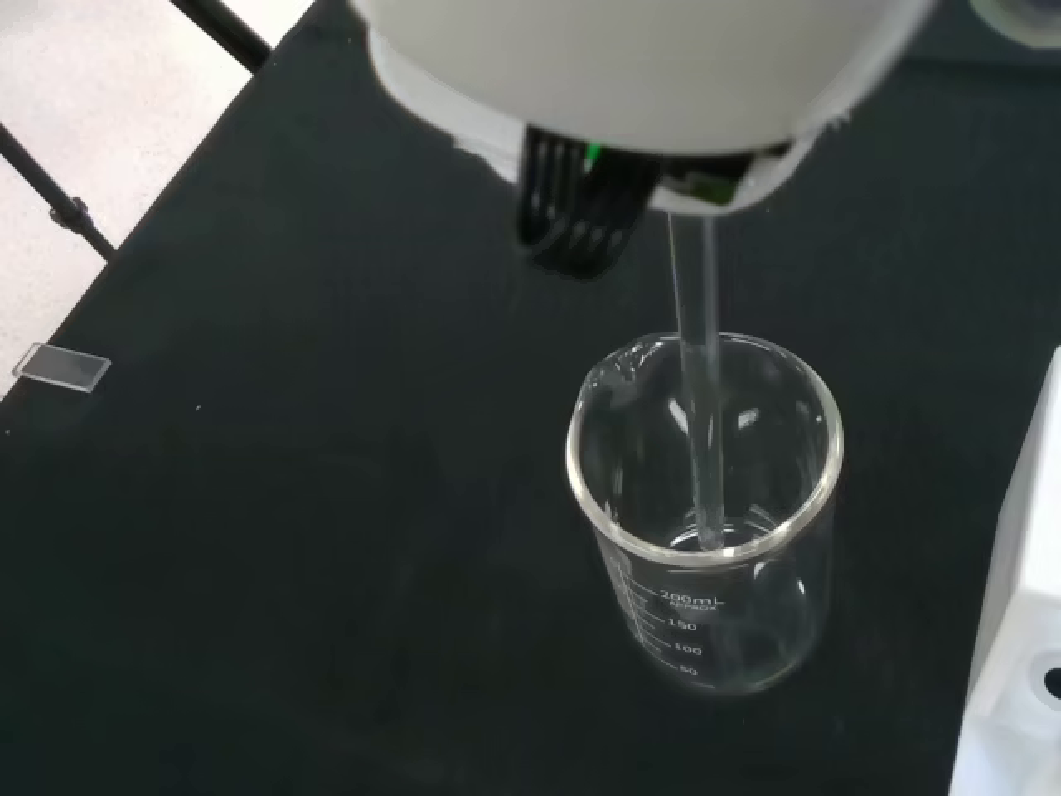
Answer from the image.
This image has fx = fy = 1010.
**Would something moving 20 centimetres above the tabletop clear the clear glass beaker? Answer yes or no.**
Yes.

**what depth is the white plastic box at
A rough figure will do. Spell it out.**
Twenty-eight centimetres.

